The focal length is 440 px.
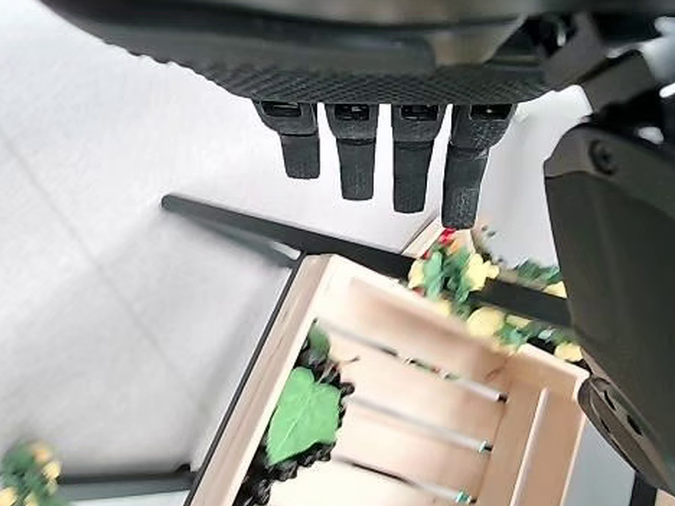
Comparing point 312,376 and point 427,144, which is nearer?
point 427,144

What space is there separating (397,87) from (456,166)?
0.218 ft

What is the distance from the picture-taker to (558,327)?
0.348 metres

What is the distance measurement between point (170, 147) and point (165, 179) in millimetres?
51

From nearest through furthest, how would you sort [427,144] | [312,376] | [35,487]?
[427,144] < [312,376] < [35,487]

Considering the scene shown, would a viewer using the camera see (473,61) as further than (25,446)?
No

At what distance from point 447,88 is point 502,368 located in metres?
0.591

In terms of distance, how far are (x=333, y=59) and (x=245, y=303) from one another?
853 millimetres

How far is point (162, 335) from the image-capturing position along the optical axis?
769mm

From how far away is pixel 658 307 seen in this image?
63 mm

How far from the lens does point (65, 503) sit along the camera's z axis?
583 millimetres

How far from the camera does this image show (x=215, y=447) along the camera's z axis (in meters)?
0.469

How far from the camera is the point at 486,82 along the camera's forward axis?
0.230 ft

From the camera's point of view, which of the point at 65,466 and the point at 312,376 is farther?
the point at 65,466

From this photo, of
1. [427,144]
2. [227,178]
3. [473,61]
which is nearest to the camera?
[473,61]

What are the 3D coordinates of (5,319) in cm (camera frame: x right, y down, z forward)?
(-42.2, 8.3, 60.1)

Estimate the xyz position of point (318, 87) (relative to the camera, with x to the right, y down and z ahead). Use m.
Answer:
(-0.003, -0.031, 0.079)

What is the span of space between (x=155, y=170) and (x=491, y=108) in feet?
2.222

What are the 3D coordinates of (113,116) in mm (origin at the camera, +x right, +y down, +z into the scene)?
(-311, -194, 634)

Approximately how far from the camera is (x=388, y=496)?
52.0 cm

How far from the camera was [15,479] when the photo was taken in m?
0.575

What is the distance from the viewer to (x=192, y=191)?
74.7 cm

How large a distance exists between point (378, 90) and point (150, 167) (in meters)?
0.684
